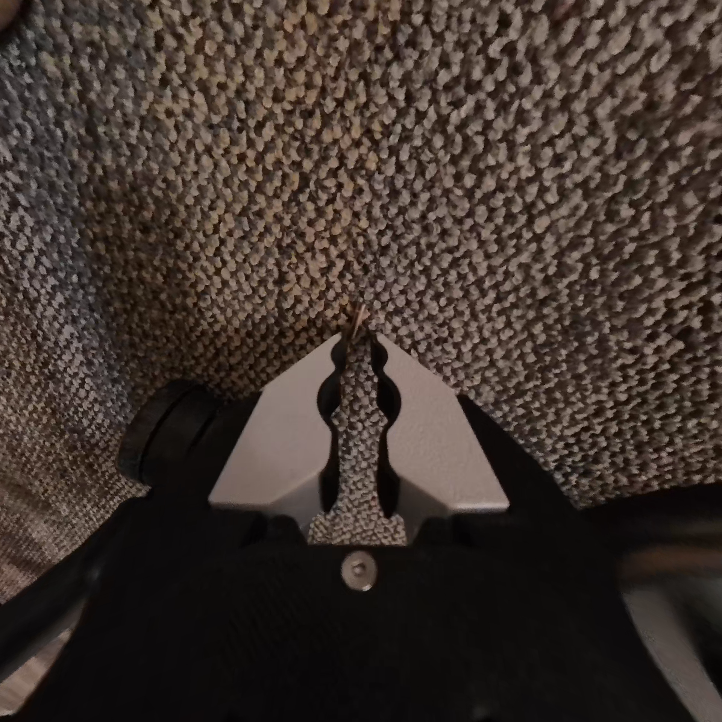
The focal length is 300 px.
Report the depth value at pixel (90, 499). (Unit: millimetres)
289
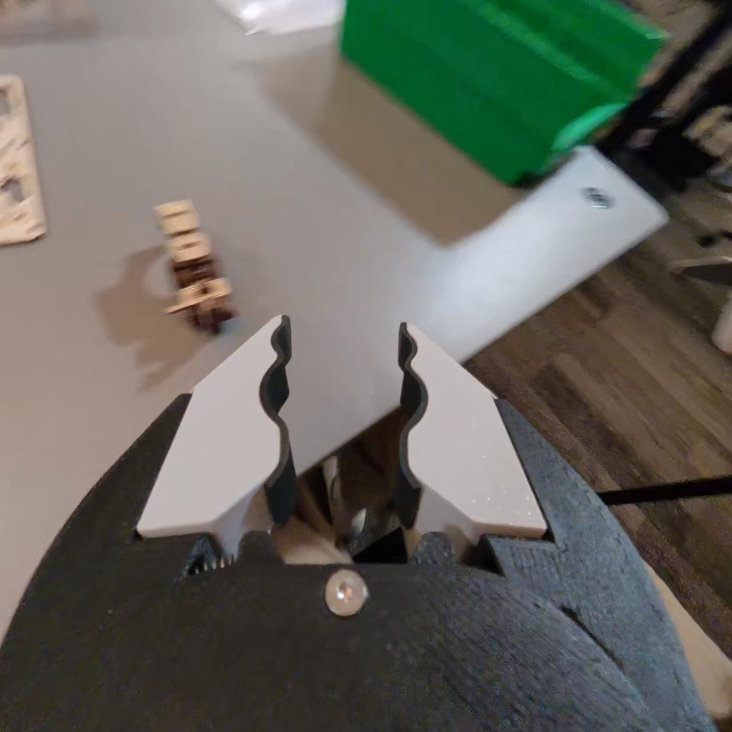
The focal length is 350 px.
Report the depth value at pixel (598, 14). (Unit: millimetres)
377
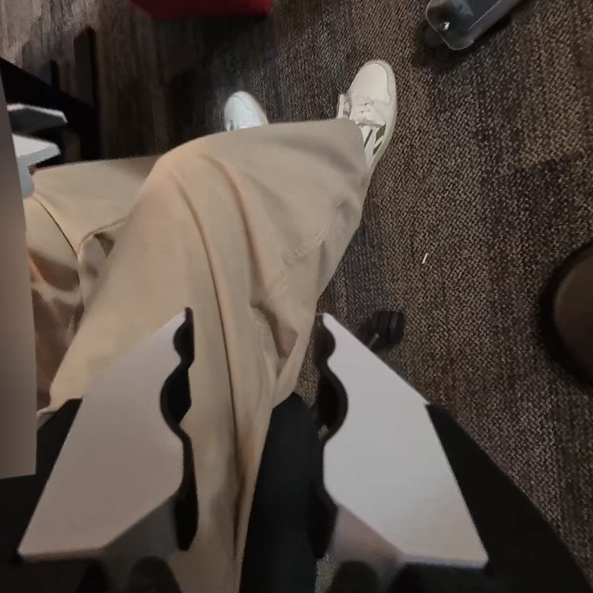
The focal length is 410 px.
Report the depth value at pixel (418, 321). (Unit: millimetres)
770
